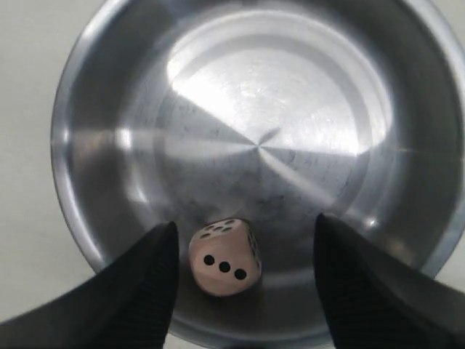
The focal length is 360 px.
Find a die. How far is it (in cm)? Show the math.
Location: (223, 249)
Opposite edges: (215, 222), (233, 293)
Size in the image = √((233 - 215)² + (293 - 222)²) = 73 px
Actual size ≈ 3.7 cm
Depth = focal length × actual size / size in the image = 360 × 3.7 / 73 = 18.2 cm
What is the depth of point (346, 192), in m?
0.19
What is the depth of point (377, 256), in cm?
8.7
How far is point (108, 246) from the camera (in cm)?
16.7
